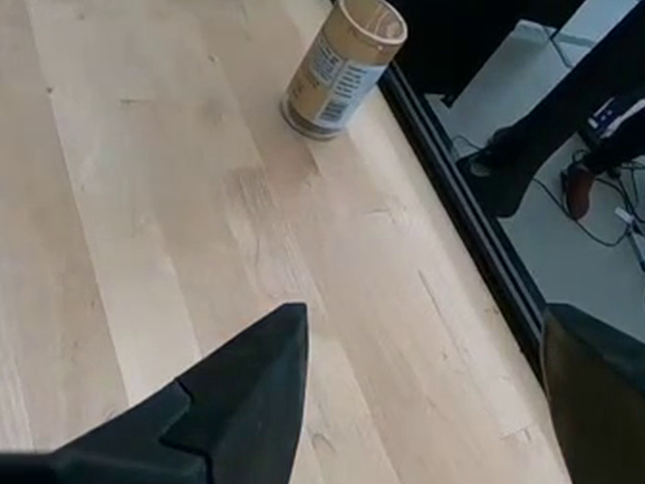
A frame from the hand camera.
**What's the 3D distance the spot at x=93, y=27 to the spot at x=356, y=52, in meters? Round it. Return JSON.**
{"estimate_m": 0.20}

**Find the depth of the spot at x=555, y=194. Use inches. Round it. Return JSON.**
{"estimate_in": 87}

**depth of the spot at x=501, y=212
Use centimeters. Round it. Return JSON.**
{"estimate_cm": 196}

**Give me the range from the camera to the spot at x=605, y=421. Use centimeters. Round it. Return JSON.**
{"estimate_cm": 8}

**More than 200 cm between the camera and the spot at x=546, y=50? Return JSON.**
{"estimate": true}

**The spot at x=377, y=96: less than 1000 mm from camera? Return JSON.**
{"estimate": true}

